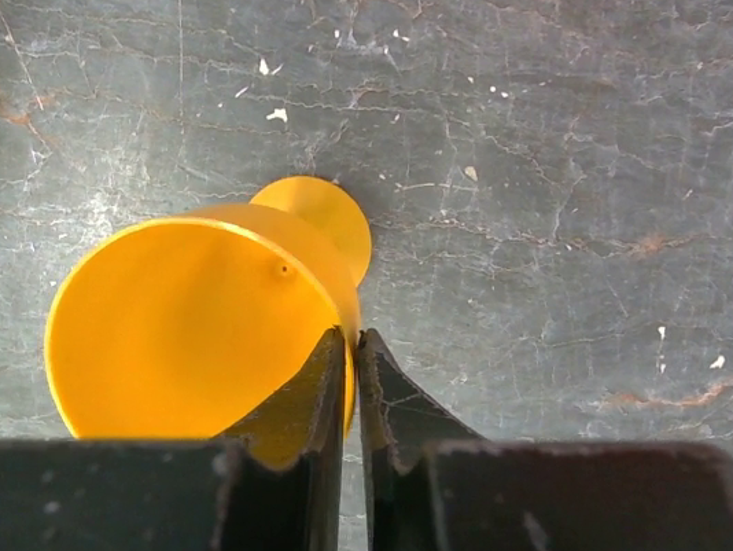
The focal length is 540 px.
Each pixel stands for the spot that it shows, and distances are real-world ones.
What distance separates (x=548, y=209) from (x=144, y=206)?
0.23 m

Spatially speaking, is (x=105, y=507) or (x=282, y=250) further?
(x=282, y=250)

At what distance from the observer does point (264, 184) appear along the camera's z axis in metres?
0.29

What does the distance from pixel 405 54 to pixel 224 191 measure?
123mm

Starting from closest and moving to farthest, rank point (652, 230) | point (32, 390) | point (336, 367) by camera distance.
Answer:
point (336, 367)
point (32, 390)
point (652, 230)

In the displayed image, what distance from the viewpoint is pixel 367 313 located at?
31.4 centimetres

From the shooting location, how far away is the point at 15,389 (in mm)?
300

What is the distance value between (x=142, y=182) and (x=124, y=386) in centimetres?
16.0

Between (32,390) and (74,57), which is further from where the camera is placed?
(32,390)

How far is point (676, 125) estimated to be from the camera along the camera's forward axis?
31.3cm

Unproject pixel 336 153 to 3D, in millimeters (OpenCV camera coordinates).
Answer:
(-16, -67, 295)

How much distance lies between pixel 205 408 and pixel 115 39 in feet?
0.67

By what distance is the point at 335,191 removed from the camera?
11.71 inches

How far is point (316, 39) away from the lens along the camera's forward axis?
0.28 metres

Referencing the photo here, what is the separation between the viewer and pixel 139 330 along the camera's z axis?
169 millimetres

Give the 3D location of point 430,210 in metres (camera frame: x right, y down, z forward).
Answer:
(0.036, -0.037, 0.307)

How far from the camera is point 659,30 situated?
0.30m

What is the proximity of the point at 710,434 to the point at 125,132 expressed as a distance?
408mm

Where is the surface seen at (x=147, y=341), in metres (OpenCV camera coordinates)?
(-0.071, 0.021, 0.172)

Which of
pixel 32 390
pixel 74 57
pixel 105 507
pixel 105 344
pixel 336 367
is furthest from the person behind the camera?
pixel 32 390

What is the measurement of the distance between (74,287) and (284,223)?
5.7 cm

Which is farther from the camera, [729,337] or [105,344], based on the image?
[729,337]

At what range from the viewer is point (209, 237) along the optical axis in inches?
7.70
